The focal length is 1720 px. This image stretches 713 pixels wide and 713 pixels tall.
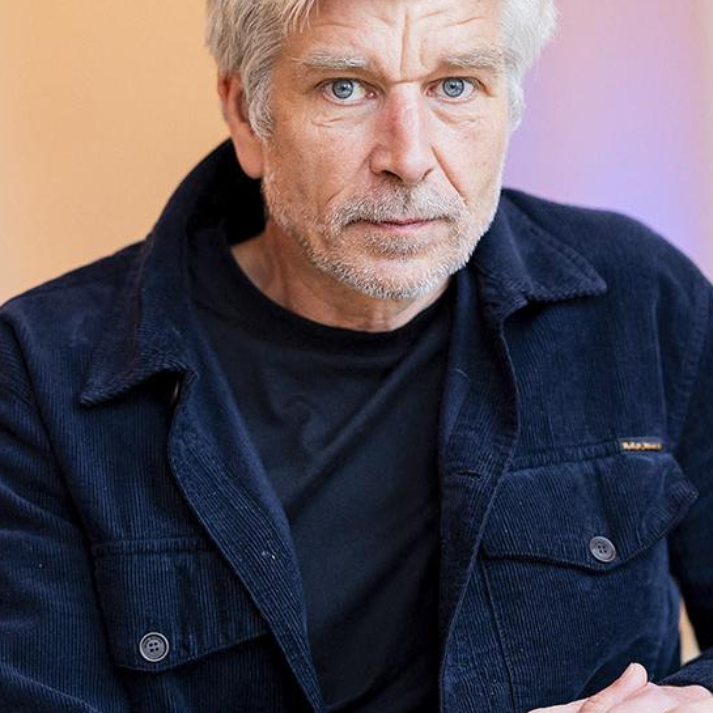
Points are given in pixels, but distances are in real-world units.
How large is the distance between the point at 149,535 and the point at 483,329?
0.37 metres

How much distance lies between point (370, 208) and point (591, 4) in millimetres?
2840

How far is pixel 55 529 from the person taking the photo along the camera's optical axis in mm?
1462

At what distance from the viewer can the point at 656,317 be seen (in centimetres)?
162

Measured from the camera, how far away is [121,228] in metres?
5.47

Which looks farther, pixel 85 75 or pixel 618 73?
pixel 85 75

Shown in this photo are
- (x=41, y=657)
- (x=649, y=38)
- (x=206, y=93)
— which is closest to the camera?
(x=41, y=657)

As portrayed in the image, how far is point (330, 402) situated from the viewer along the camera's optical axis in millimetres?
1594

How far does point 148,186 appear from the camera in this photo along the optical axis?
5.42 meters

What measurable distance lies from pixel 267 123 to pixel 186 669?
0.49 metres

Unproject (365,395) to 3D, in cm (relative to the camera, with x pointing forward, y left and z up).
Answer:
(160, -1, -4)

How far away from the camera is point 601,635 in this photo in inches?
59.8

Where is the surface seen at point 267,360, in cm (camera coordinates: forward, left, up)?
(161, 8, 0)

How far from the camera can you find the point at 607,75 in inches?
164

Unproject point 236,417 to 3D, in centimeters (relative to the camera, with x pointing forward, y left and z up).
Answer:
(152, 11, -5)

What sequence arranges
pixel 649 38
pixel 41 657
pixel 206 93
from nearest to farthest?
1. pixel 41 657
2. pixel 649 38
3. pixel 206 93

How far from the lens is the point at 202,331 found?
158 cm

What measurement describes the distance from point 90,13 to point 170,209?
4.27m

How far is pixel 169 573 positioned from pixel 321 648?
157 millimetres

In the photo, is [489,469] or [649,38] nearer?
[489,469]

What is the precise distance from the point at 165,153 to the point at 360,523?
4008 mm

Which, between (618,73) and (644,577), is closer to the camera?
(644,577)

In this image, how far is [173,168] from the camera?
17.7ft
